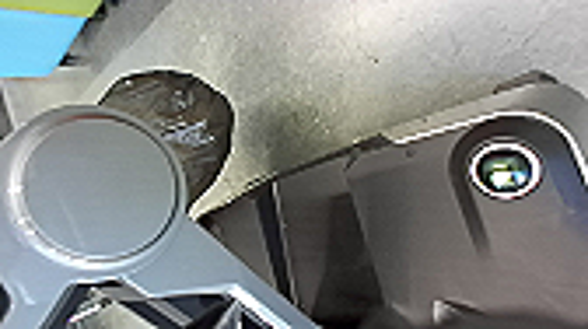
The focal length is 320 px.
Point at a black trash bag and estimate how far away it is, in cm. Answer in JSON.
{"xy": [162, 96], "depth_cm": 54.8}
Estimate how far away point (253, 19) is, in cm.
79.3
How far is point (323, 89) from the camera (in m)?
0.713
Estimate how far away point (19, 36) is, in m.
1.111
